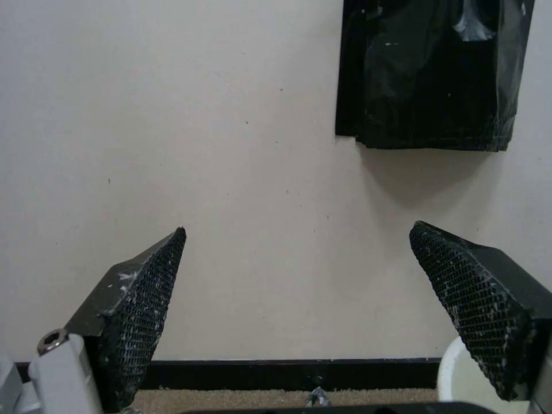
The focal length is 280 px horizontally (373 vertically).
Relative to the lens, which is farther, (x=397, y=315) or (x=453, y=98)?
(x=397, y=315)

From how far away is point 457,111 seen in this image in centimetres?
39.4

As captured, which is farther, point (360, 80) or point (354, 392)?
point (354, 392)

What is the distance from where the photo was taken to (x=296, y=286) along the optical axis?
556 millimetres

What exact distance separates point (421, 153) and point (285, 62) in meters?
0.27

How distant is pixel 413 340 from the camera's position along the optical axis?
1.918 feet

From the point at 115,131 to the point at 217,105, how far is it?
0.19 m

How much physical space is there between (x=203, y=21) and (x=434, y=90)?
368 mm

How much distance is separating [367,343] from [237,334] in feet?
0.90

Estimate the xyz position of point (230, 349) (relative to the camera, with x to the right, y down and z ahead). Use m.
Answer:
(-0.094, 0.222, 0.586)

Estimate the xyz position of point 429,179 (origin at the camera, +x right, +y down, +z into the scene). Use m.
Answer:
(0.281, -0.040, 0.510)

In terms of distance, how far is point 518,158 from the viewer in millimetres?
505

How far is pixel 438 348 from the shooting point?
59.0cm

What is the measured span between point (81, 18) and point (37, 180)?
9.40 inches

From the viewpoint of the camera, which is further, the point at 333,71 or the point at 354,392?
the point at 354,392

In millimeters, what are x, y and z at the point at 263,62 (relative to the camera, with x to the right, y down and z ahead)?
(-21, -185, 471)

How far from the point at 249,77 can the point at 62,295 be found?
50.0 cm

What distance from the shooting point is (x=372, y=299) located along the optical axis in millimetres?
563

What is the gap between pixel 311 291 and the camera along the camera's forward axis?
55.8 centimetres

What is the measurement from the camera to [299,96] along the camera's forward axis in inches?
18.95

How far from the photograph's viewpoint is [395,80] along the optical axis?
16.55 inches
